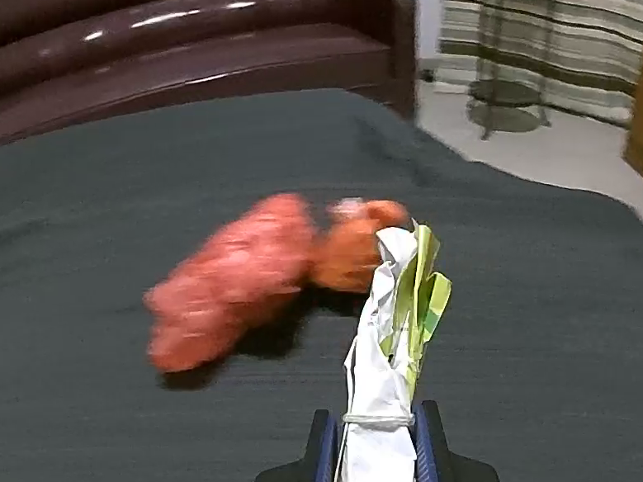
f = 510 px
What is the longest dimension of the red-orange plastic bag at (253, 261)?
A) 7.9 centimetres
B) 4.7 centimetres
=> A
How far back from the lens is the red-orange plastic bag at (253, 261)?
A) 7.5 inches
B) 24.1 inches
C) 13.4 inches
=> A
